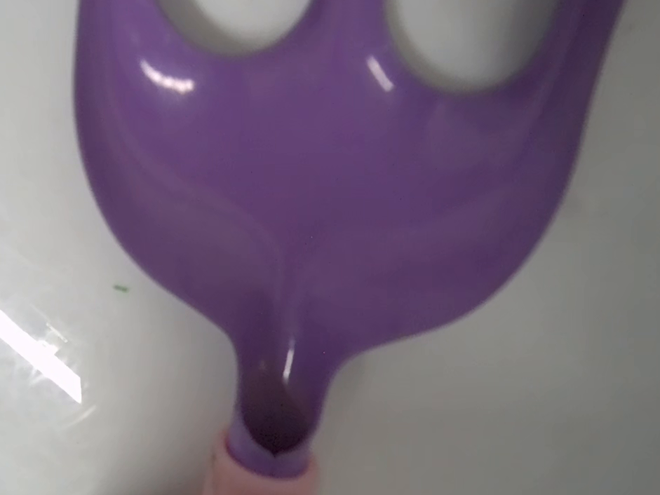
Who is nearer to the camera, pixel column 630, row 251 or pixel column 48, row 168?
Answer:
Pixel column 48, row 168 is closest.
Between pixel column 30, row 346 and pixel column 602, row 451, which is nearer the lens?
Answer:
Pixel column 30, row 346 is closest.
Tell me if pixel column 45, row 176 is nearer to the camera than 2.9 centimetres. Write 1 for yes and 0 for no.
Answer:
0
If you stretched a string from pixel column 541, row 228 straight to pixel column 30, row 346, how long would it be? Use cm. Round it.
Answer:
Straight line: 8 centimetres.
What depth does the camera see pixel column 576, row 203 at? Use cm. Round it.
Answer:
I'd say 9 centimetres.
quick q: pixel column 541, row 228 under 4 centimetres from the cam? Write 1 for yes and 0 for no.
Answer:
0
